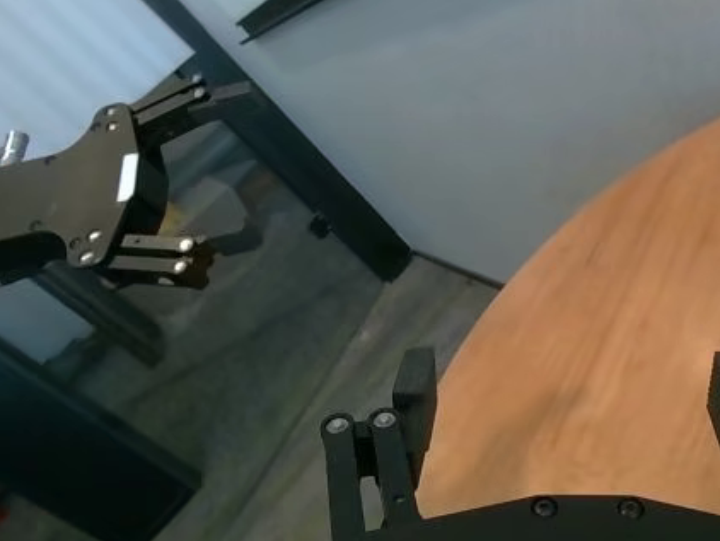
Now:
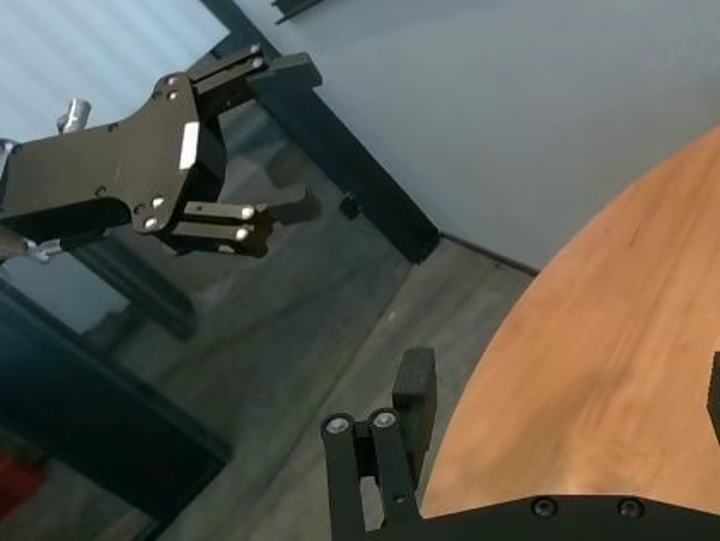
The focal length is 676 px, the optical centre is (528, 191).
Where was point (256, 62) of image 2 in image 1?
[198, 92]
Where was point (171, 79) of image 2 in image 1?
[111, 110]
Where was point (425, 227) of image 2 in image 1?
[396, 245]
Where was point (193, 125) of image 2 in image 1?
[132, 156]
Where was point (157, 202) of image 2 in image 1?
[94, 235]
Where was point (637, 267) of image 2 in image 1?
[593, 285]
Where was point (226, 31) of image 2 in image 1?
[190, 52]
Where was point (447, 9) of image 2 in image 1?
[410, 29]
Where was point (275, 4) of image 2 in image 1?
[240, 24]
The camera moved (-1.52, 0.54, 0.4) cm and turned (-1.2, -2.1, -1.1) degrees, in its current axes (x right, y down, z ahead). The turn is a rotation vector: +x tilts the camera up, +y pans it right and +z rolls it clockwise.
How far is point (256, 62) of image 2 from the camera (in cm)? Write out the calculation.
In image 1: (198, 92)
Lens distortion: small
Corrected for the turn = (198, 92) rotated by (1.2, 2.1, 1.1) degrees = (229, 73)
Parallax in x = 229 - 256 = -27 px
Pixels from centre = 229 - 528 = -299 px
Depth = (focal length * move right - pixels from centre * move ahead) / parallax = (676 * (-1.52) - (-299) * 0.4) / (-27) = (-1027.52 - (-119.6)) / (-27) = -907.92 / (-27) = 33.6 cm
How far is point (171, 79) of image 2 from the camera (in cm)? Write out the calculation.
In image 1: (111, 110)
Lens distortion: small
Corrected for the turn = (111, 110) rotated by (1.2, 2.1, 1.1) degrees = (145, 90)
Parallax in x = 145 - 171 = -26 px
Pixels from centre = 145 - 528 = -383 px
Depth = (focal length * move right - pixels from centre * move ahead) / parallax = (676 * (-1.52) - (-383) * 0.4) / (-26) = (-1027.52 - (-153.2)) / (-26) = -874.32 / (-26) = 33.6 cm
